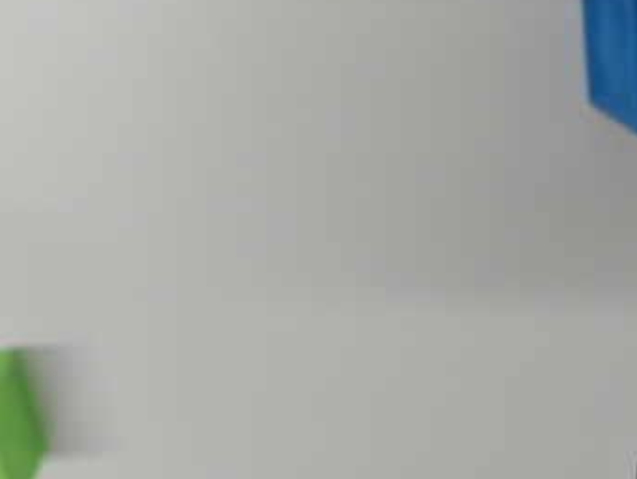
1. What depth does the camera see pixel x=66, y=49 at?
14.7 in
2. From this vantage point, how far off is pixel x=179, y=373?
16.6 in
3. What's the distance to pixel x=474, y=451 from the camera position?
17.5 in
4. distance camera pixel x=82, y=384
16.6 in
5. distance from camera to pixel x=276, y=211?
15.7 in
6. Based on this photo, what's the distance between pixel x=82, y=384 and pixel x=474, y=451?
7.2 in
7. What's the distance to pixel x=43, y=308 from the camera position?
16.1 in
